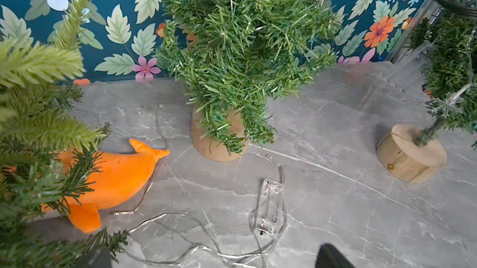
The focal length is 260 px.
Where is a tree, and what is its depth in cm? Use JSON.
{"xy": [258, 13], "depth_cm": 25.1}
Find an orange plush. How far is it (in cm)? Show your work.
Position in the image: (119, 179)
Endpoints: (75, 226), (141, 142)
Apparent size = sqrt((141 - 75)^2 + (226 - 142)^2) = 107 px
Real size ≈ 14.2 cm
Distance from the camera = focal length * real size / apparent size = 260 * 14.2 / 107 = 34.5 cm
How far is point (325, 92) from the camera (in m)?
0.630
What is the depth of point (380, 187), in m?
0.463
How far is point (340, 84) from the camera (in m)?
0.659
